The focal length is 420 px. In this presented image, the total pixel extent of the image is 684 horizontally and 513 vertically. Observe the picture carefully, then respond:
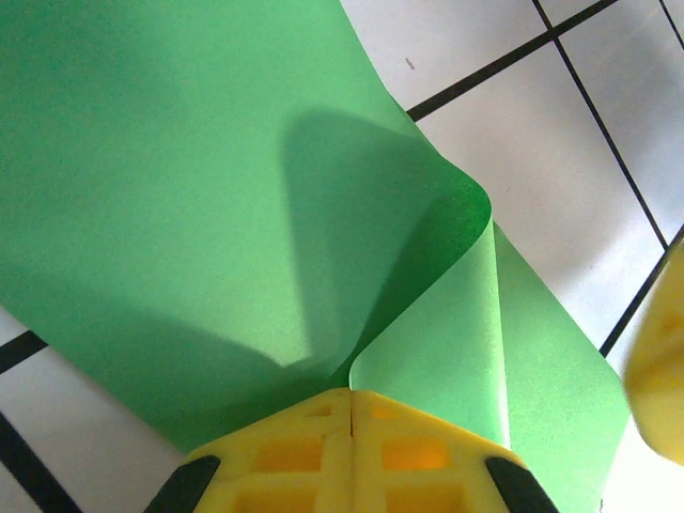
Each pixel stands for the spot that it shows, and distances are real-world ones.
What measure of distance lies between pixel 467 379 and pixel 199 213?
0.074m

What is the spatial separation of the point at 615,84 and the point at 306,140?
15.0 cm

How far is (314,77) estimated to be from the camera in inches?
4.19

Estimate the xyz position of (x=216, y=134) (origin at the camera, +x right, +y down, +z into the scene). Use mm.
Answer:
(-27, -27, 92)

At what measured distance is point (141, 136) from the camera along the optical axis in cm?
8.5

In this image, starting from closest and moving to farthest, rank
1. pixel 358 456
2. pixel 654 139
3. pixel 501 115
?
1. pixel 358 456
2. pixel 501 115
3. pixel 654 139

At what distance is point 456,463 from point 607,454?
0.104 m

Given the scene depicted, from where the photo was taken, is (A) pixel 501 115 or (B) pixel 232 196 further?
(A) pixel 501 115

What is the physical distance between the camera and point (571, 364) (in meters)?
0.133

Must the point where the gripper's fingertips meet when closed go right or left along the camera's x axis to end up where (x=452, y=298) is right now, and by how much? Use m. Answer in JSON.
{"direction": "right", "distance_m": 0.027}

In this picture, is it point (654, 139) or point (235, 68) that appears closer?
point (235, 68)

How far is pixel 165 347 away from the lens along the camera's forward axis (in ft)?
0.266

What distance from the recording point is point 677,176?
0.186 m

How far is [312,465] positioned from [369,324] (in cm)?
3.8

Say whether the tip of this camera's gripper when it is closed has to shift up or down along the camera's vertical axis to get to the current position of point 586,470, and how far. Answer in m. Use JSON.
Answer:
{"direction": "down", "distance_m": 0.031}

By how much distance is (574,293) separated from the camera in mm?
140

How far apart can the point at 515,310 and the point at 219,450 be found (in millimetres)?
94

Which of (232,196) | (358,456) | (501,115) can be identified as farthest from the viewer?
(501,115)

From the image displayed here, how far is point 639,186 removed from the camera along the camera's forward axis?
0.171 metres

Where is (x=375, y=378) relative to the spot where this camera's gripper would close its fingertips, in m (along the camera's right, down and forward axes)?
(0.007, -0.007, 0.004)

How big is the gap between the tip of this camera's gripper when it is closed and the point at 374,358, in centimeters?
1.4

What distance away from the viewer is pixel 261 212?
9.4 cm

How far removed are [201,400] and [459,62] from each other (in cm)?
12.2

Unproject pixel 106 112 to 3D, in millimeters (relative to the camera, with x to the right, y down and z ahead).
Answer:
(-46, -29, 83)

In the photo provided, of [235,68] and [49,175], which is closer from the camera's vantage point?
[49,175]

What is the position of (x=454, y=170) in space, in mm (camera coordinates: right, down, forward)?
(33, -26, 123)

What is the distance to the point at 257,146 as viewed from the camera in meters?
0.096
